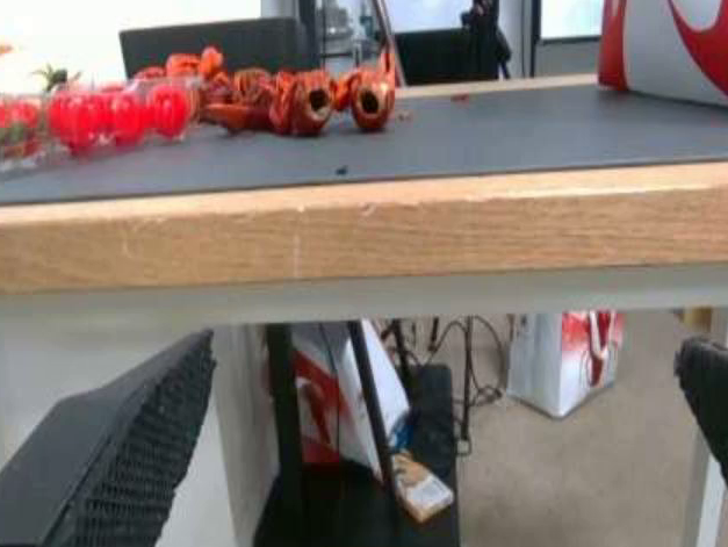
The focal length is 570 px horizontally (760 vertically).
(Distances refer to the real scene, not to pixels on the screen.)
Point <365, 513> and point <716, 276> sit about 108cm from each other.
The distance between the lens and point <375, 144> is 32cm.
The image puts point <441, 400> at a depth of 152cm.
